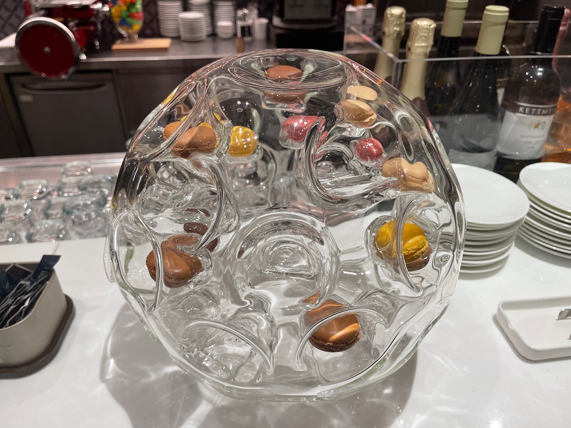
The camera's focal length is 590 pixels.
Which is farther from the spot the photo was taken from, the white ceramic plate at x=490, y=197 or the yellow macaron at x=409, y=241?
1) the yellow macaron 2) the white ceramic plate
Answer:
2)
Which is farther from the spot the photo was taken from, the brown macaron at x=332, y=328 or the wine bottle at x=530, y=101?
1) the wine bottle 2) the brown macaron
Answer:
1)
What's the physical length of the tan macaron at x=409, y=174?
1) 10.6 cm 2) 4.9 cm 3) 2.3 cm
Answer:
2)
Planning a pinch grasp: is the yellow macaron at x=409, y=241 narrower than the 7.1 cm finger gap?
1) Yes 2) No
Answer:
1)
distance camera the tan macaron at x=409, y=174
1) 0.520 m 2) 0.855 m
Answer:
1)
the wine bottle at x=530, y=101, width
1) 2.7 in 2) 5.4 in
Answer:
1)
